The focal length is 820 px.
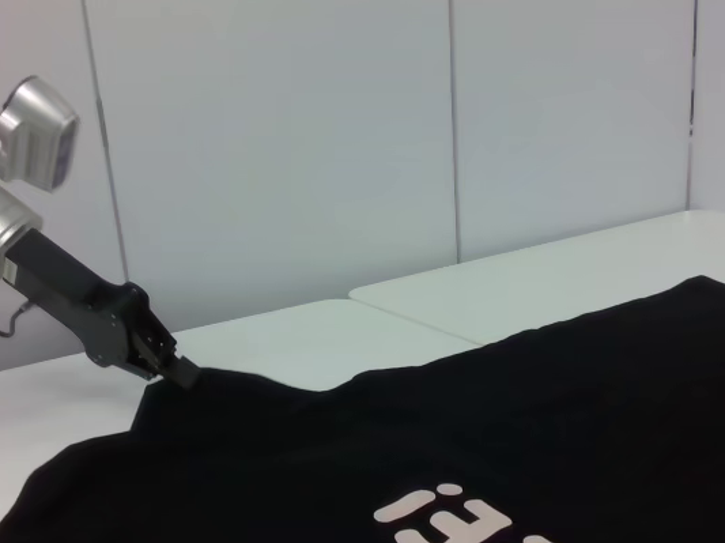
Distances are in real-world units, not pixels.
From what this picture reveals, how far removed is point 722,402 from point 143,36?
0.601 metres

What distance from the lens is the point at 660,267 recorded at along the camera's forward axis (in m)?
0.902

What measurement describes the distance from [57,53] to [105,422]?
14.62 inches

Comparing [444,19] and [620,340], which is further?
[444,19]

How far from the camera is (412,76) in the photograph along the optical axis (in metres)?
0.936

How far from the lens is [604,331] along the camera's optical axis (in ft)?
2.314

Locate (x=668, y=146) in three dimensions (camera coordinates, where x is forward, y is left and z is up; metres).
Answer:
(1.141, -0.414, 0.169)

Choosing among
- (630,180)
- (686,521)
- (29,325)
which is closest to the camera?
(686,521)

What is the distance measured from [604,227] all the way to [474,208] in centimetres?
21.9

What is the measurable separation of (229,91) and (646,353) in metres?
0.477

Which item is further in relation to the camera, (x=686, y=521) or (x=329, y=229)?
(x=329, y=229)

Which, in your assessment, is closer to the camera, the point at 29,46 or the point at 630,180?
the point at 29,46

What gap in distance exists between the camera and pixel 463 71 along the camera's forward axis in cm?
96.5

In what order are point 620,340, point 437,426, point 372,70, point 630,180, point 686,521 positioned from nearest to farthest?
point 686,521 < point 437,426 < point 620,340 < point 372,70 < point 630,180

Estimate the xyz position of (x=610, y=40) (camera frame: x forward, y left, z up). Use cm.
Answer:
(105.7, -31.0, 29.0)

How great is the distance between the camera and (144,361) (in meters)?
0.602

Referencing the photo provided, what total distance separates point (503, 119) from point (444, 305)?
0.298m

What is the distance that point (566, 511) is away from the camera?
0.430m

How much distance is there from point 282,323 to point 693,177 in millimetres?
674

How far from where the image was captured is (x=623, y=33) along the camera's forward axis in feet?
3.494

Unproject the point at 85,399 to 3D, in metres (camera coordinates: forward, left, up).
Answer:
(0.640, 0.217, -0.100)

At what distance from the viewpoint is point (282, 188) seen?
889 millimetres

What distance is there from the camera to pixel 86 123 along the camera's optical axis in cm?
79.2
